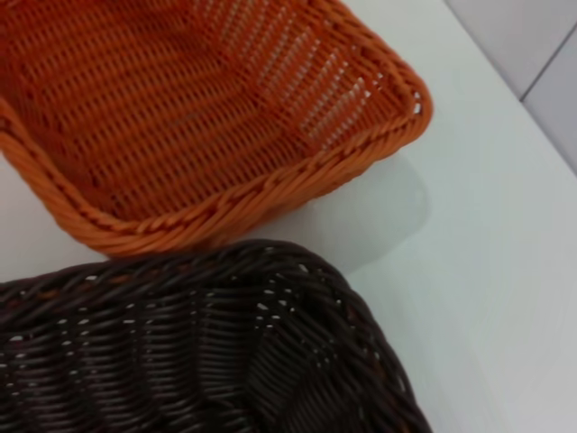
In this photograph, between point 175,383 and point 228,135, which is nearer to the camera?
point 175,383

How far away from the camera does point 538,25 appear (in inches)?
16.84

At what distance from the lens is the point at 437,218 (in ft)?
1.206

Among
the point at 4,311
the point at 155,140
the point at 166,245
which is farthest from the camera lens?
the point at 155,140

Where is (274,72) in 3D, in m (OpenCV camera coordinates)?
(-0.013, -0.096, 0.361)

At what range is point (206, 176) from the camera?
1.083ft

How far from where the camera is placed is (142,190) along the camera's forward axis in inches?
12.54

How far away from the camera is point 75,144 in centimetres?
32.6

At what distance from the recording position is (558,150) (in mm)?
435

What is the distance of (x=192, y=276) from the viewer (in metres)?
0.209

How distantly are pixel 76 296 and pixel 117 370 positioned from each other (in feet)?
0.154

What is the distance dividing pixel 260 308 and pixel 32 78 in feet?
0.732

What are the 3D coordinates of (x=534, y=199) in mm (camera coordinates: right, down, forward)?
(172, -13, 396)

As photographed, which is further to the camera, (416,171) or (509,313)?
(416,171)

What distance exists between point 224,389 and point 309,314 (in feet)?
0.233

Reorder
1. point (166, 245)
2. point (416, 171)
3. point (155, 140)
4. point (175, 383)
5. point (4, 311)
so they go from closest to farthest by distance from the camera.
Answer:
point (4, 311), point (166, 245), point (175, 383), point (155, 140), point (416, 171)

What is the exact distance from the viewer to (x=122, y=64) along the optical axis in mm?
363

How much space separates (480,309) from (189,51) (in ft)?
0.850

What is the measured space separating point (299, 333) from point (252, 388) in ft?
0.179

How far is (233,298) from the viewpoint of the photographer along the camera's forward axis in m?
0.226

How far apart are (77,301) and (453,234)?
24.9cm

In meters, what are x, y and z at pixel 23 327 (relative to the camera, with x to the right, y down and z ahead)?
(-0.094, 0.038, 0.192)
